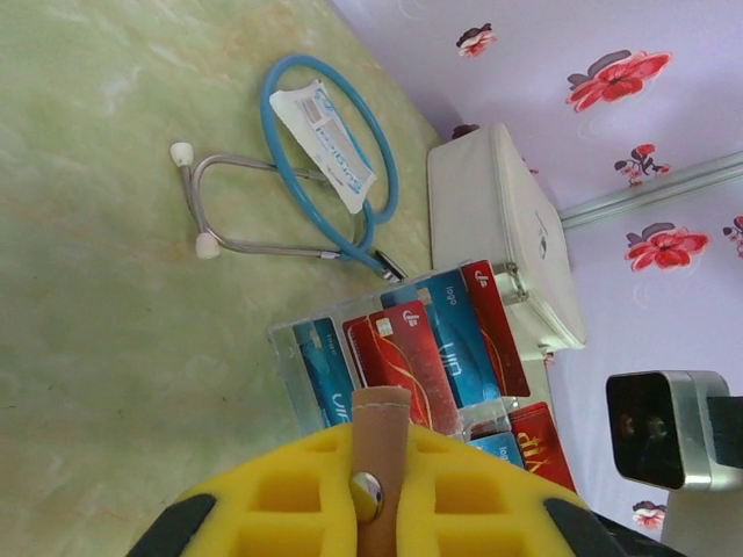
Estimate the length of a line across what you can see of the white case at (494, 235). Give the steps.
Real span ≈ 27.9 cm
Edges: (468, 134), (527, 360)
Apparent span = sqrt((527 - 468)^2 + (360 - 134)^2) = 234 px
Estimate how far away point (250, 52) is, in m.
0.33
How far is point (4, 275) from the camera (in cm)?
17.1
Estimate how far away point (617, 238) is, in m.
0.80
